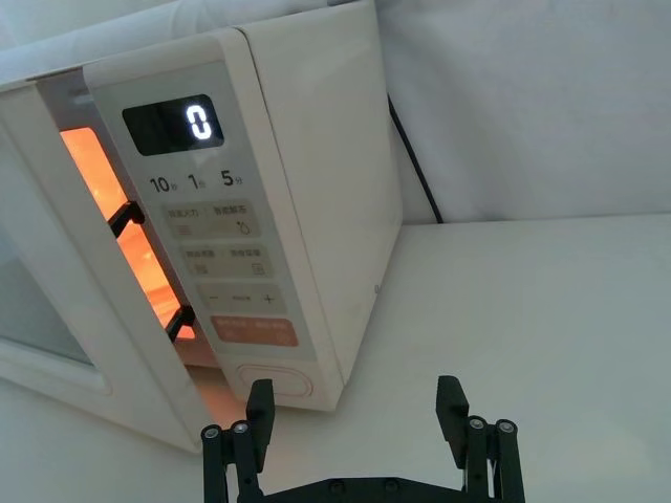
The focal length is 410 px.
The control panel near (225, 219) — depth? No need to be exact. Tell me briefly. Estimated at 0.22 m.
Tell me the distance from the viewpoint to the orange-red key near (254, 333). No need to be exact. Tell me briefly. Looks like 0.27 m.
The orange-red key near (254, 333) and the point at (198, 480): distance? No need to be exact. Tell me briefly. I'd say 0.11 m.
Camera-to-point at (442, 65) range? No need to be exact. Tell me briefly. 0.43 m.
